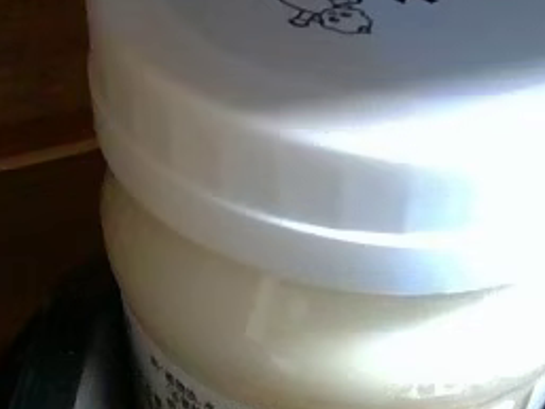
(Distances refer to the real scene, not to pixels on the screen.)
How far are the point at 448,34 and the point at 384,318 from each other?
23mm

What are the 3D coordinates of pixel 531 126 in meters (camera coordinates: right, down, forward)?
(0.018, -0.005, 0.058)

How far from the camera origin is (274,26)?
66 millimetres

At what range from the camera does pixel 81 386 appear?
74mm

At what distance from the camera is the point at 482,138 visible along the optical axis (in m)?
0.057

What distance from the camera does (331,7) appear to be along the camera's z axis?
0.068 m

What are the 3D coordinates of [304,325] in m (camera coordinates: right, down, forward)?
(0.002, 0.009, 0.064)

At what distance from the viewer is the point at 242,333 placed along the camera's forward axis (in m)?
0.066

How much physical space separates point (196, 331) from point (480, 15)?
0.035 metres

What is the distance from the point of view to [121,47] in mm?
64

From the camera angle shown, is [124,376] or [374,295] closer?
[374,295]

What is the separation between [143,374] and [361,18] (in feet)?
0.129

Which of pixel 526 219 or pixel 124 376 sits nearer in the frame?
pixel 526 219

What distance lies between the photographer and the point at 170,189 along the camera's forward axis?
2.46 inches

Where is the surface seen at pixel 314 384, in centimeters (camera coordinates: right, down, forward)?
(0.3, 1.4, 6.6)

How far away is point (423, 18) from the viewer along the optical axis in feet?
0.222

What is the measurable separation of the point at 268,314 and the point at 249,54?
20 millimetres

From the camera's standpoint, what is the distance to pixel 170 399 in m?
0.078
